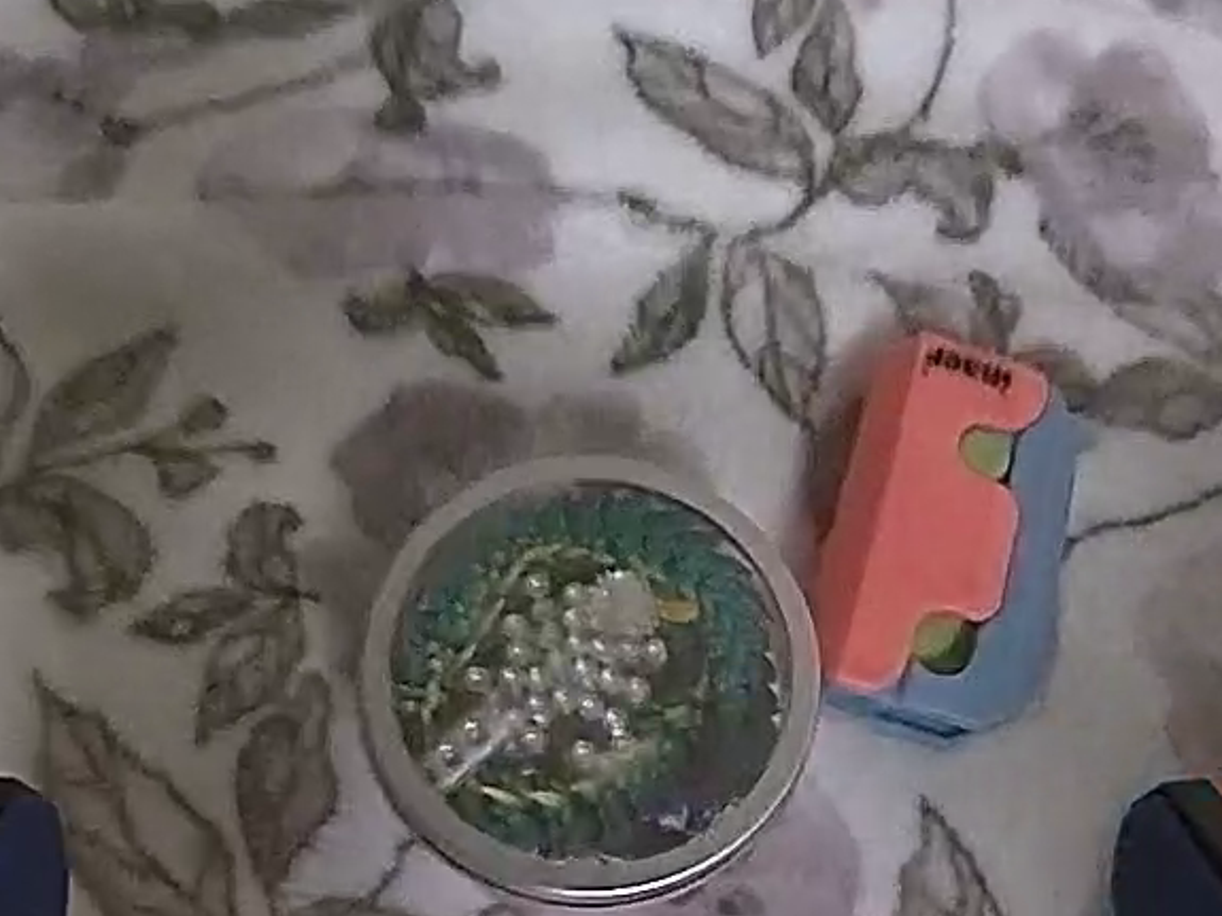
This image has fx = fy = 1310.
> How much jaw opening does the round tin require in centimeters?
6.8
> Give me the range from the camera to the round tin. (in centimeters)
19.5
